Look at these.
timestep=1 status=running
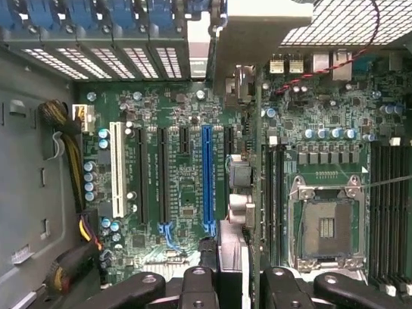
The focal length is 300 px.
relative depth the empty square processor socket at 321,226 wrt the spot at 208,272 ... 17.7 centimeters
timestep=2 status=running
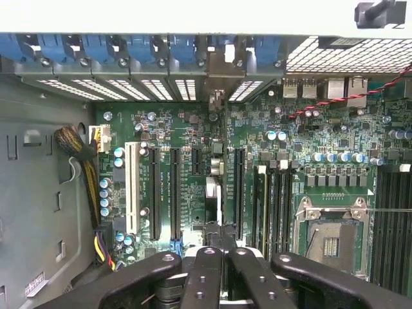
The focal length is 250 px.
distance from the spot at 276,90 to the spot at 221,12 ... 15.8 centimeters
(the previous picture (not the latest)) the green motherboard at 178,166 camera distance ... 28.0 centimeters
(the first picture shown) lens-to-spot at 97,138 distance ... 27.8 centimeters
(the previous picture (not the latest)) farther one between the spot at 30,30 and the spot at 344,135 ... the spot at 344,135
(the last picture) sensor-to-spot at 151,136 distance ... 24.2 centimeters
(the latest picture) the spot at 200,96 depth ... 20.9 centimeters
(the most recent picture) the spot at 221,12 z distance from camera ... 9.1 centimeters
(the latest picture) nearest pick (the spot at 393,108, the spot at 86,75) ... the spot at 86,75
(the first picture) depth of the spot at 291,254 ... 28.2 centimeters
